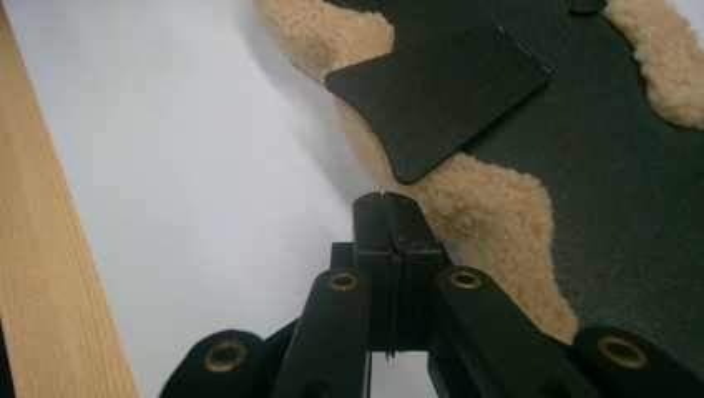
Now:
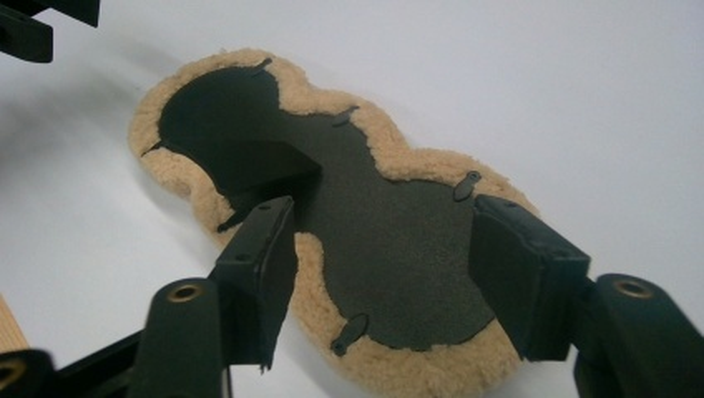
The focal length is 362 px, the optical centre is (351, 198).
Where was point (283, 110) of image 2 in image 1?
out of view
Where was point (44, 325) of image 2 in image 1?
[99, 196]
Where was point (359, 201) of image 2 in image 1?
[619, 145]
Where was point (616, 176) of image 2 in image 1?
out of view
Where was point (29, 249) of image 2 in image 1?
[91, 89]
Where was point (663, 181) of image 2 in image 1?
out of view
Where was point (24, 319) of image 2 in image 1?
[76, 180]
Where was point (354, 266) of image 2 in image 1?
[609, 252]
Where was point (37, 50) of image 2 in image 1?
moved
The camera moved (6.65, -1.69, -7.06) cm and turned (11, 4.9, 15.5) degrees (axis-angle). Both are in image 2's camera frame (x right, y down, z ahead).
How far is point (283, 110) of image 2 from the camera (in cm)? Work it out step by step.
Match in image 1: out of view, so can't triangulate
Depth by eye ≈ 24.3 cm
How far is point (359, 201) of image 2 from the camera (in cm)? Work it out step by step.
Match in image 1: (619, 145)
Lens distortion: small
Without the rotation = (619, 145) rotated by (-11, -4.9, -15.5) degrees = (555, 155)
Shift in x = 555 - 359 = 196 px
Pixels from centre = 555 - 351 = 204 px
Depth = (focal length × move right - pixels from centre × move ahead) / shift = (362 × 6.65 - 204 × (-7.06)) / 196 = (2407.3 - (-1440.24)) / 196 = 3847.54 / 196 = 19.6 cm
